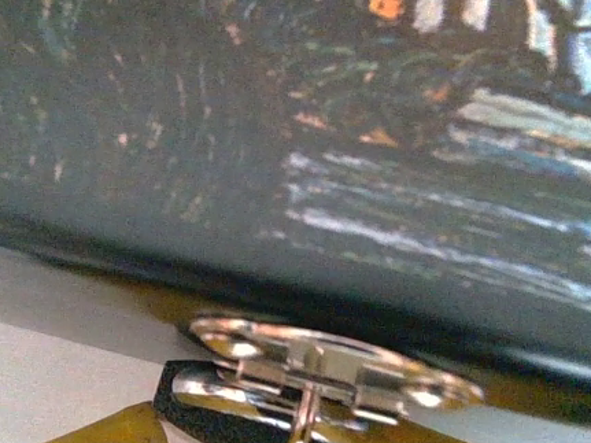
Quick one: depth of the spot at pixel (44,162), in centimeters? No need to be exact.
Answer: Around 6 centimeters.
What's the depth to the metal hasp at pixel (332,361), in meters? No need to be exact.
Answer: Around 0.06 meters.
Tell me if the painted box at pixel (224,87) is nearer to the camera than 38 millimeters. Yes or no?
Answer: No.
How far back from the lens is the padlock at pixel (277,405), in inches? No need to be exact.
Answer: Around 3 inches.
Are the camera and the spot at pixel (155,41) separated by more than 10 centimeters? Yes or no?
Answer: No.
